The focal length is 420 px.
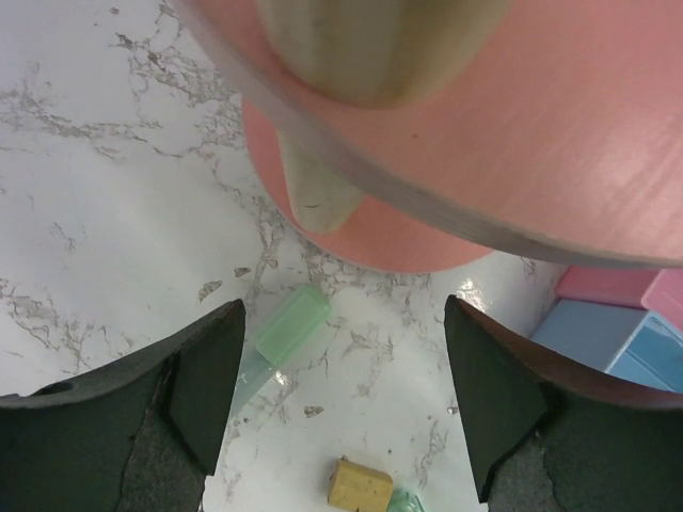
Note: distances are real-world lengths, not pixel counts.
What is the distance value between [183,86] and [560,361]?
242mm

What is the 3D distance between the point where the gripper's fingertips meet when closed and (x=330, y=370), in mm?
105

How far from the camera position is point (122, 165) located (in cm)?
23.8

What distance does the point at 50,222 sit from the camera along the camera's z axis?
23.3 centimetres

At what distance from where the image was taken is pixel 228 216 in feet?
0.793

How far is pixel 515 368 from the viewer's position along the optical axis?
8.6 cm

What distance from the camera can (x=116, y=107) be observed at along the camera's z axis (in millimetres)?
239

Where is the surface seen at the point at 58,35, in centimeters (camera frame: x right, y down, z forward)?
(-16.6, -12.8, 23.8)

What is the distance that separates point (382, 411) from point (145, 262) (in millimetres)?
161

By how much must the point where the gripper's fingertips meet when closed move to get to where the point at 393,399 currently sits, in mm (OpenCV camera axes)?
(28, 65, 96)

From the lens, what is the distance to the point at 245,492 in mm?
236

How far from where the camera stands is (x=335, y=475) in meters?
0.233

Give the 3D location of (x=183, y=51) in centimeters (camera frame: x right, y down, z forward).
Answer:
(-9.7, -12.1, 24.4)

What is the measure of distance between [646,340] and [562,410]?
0.193m

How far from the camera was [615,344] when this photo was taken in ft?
0.608

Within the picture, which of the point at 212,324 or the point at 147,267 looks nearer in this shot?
the point at 212,324

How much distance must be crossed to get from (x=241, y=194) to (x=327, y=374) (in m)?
0.116

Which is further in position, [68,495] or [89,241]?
[89,241]

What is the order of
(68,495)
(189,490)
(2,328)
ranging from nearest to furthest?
(68,495) < (189,490) < (2,328)

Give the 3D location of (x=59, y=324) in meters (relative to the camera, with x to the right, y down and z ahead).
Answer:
(-0.161, 0.037, 0.231)

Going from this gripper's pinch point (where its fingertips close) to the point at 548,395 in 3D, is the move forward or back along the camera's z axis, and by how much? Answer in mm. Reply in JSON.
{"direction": "back", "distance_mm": 77}

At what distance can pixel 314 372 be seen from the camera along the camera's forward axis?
0.794ft

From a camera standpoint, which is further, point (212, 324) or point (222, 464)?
point (222, 464)

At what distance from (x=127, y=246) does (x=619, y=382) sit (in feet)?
0.782

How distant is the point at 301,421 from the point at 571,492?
191 millimetres

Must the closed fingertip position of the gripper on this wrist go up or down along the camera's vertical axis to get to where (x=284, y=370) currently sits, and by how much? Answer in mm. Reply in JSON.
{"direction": "down", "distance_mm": 46}

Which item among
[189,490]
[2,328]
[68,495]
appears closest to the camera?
[68,495]
